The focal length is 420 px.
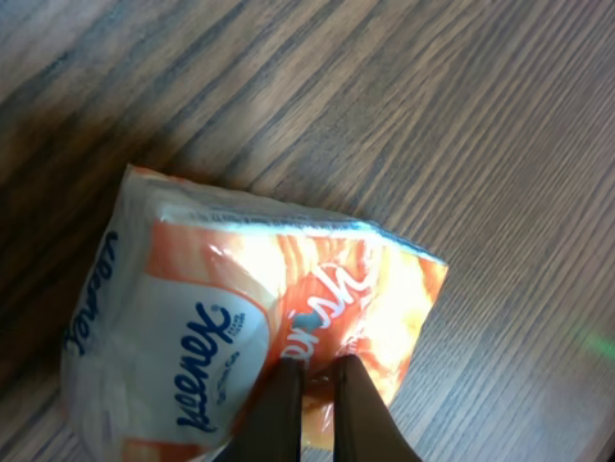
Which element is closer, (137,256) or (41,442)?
(137,256)

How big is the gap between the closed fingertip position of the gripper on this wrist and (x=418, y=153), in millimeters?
69

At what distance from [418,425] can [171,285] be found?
0.414ft

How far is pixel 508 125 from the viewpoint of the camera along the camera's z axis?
133 millimetres

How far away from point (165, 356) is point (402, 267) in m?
0.05

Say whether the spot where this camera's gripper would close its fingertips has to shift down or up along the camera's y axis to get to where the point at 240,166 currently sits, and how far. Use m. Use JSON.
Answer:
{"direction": "up", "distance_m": 0.049}

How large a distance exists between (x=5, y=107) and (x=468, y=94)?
0.369 ft

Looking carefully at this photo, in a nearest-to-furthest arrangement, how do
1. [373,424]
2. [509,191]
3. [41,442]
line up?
[373,424] < [41,442] < [509,191]

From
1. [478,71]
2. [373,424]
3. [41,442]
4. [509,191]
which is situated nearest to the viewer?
[373,424]

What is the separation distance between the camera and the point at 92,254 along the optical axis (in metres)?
0.09

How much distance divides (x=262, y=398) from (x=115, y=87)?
2.52 inches

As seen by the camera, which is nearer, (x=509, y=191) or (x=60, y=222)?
(x=60, y=222)

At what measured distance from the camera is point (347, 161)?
4.26 inches

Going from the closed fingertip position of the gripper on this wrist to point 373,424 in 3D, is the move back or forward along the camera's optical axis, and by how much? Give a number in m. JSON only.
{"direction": "back", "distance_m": 0.029}

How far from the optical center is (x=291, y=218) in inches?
3.30

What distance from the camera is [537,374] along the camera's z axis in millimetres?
189

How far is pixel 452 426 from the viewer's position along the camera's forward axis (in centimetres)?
16.8

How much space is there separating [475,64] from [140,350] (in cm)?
11.4

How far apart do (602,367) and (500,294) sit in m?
0.12

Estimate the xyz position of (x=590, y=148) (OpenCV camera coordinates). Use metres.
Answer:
(0.109, -0.032, 0.158)

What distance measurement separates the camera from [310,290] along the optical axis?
84mm

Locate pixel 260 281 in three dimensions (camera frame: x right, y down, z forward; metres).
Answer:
(-0.008, 0.009, 0.075)

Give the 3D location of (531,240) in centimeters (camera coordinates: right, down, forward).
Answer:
(8.5, 0.4, 15.6)

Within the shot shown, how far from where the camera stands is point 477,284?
0.15 meters

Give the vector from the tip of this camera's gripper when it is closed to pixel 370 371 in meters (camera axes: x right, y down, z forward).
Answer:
(0.015, -0.001, 0.002)

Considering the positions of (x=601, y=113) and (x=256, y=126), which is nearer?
(x=256, y=126)

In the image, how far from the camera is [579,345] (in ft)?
0.66
